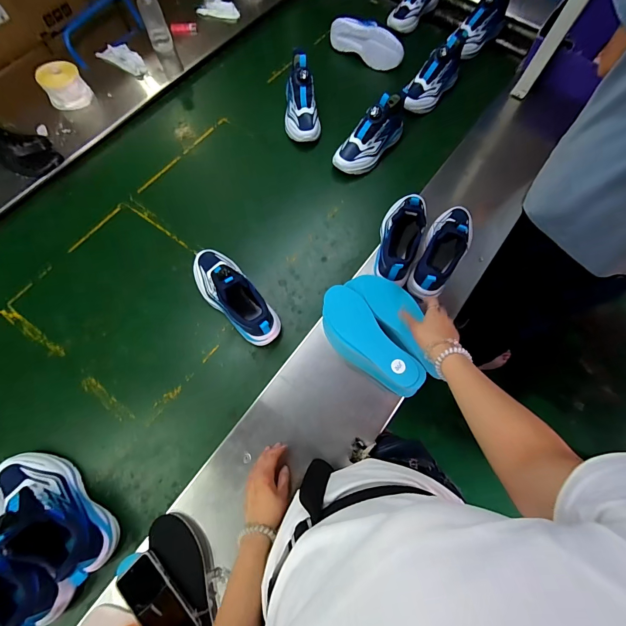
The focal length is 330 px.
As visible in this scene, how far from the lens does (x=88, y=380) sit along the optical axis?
70.1 centimetres

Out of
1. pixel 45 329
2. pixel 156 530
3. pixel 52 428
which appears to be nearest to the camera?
pixel 156 530

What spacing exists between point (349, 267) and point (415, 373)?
30.7 centimetres

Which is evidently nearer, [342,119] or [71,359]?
[71,359]

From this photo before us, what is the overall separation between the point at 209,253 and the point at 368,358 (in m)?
0.428

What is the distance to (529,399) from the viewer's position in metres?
1.340

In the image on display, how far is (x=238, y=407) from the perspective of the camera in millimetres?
692

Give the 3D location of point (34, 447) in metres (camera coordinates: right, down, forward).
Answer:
(-0.551, 0.266, 0.652)

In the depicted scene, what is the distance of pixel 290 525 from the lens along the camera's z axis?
0.408 m

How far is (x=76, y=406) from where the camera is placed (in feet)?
2.239

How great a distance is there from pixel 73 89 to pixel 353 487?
1161mm

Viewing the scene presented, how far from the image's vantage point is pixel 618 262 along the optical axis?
2.194 feet

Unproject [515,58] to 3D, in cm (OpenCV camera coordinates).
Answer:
(61.5, -77.5, 100.2)

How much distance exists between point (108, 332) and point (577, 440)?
163.2cm

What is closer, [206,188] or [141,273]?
[141,273]

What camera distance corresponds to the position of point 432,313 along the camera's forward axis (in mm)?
590

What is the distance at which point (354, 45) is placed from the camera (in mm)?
986

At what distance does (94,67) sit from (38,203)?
3.200ft

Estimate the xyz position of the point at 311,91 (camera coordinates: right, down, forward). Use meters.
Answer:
(-0.004, -0.574, 0.853)

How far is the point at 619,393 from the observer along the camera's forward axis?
4.439 ft

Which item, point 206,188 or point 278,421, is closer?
point 278,421

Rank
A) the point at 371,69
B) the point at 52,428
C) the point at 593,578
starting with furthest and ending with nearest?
the point at 371,69 > the point at 52,428 > the point at 593,578

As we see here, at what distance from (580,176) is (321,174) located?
56.7 centimetres
